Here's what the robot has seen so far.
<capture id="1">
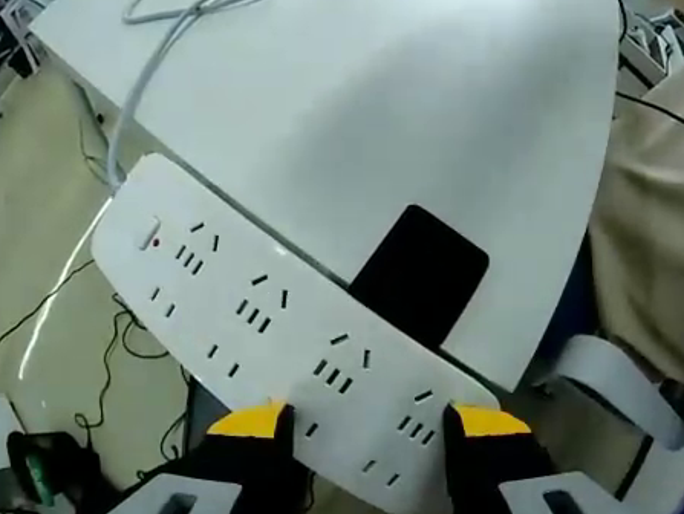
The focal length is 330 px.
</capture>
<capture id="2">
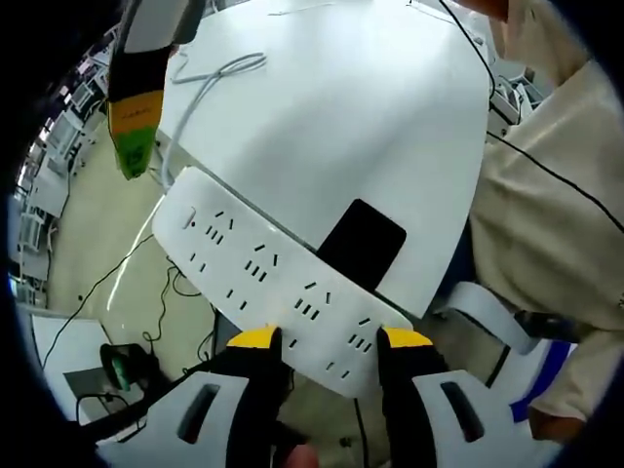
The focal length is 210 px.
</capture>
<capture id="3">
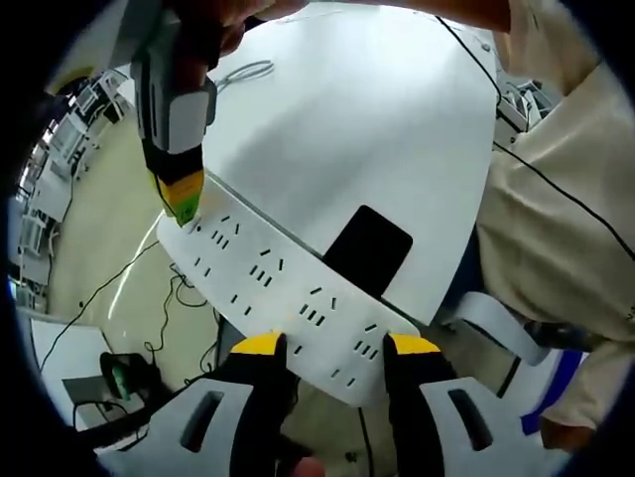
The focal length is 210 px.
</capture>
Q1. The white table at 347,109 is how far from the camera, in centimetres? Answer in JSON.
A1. {"estimate_cm": 19.3}

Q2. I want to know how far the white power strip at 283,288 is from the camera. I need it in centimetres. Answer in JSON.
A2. {"estimate_cm": 12.8}

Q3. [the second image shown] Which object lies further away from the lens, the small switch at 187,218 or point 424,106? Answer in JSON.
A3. {"estimate": "point 424,106"}

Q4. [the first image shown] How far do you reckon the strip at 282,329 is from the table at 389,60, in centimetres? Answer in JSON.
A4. {"estimate_cm": 18.0}

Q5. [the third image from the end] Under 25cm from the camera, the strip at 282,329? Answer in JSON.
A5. {"estimate": true}

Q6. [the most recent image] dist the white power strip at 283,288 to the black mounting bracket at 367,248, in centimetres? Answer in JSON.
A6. {"estimate_cm": 6.5}

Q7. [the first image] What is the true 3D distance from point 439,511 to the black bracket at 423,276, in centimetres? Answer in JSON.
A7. {"estimate_cm": 11.4}

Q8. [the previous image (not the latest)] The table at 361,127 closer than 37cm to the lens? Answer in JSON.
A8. {"estimate": true}

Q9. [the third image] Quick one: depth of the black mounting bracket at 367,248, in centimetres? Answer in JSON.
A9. {"estimate_cm": 14.9}

